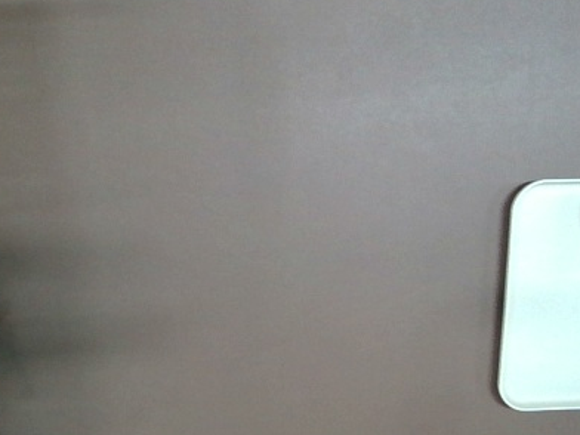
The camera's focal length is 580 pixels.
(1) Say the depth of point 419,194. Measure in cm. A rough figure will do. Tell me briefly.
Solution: The camera sees point 419,194 at a depth of 61 cm.
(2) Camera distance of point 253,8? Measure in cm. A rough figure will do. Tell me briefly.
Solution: Measured from the camera, point 253,8 is 58 cm away.
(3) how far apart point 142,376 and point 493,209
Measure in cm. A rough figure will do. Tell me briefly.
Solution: The actual distance between point 142,376 and point 493,209 is close to 41 cm.
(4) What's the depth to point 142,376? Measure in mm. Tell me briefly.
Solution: The distance from the camera to point 142,376 is 608 mm.
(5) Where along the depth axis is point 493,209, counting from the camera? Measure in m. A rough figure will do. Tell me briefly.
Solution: Looking through the camera, point 493,209 is about 0.62 m away.
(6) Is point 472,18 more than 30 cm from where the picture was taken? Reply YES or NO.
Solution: YES
